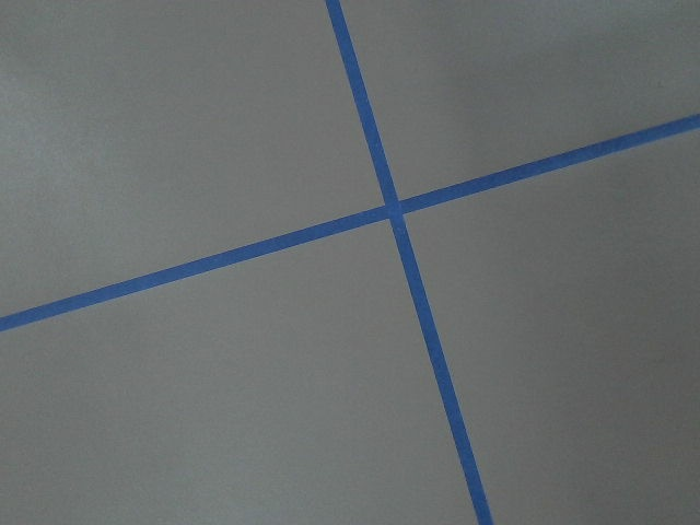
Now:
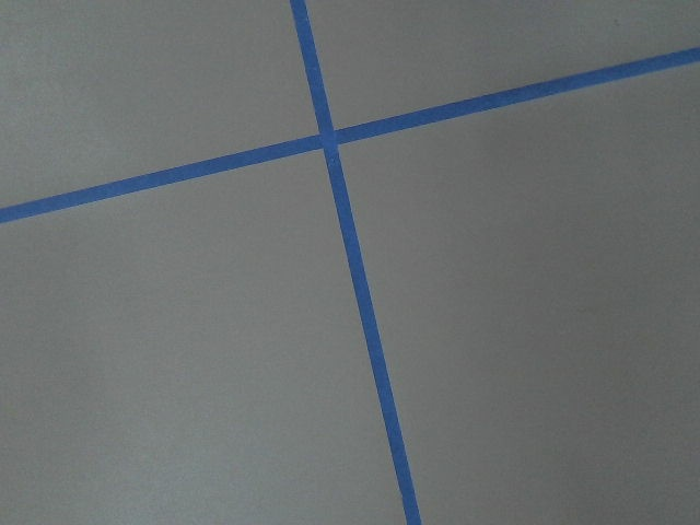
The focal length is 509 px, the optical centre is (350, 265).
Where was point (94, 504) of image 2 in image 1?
out of view
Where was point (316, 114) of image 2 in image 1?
[381, 187]
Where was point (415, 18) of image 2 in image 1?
[468, 92]
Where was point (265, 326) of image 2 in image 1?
[342, 394]
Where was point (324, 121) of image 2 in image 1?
[388, 193]
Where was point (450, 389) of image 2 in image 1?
[531, 448]
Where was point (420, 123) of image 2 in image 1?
[481, 188]
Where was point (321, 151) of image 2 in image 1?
[386, 221]
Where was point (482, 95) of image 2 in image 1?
[538, 159]
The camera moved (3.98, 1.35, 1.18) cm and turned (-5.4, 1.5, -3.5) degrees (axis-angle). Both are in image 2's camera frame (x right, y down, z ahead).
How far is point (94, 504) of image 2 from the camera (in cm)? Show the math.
Same point in image 1: out of view, so can't triangulate
Estimated depth: about 36.6 cm
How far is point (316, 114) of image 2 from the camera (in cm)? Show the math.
Same point in image 1: (381, 187)
Lens distortion: small
Corrected for the turn = (381, 187) rotated by (5.4, -1.5, 3.5) degrees = (374, 139)
Parallax in x = 374 - 316 = 58 px
Pixels from centre = 374 - 350 = 24 px
Depth = (focal length * move right - pixels from centre * move ahead) / parallax = (509 * 3.98 - 24 * 1.18) / 58 = (2025.82 - 28.32) / 58 = 1997.5 / 58 = 34.4 cm
